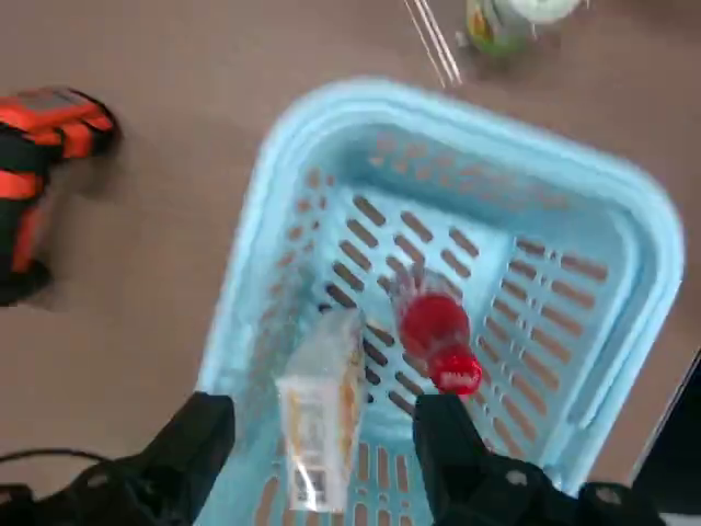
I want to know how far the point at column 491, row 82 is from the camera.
Around 372 millimeters.
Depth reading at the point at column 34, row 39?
Around 371 millimeters.
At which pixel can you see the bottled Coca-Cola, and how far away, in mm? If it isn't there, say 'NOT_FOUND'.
column 437, row 334, 255 millimeters
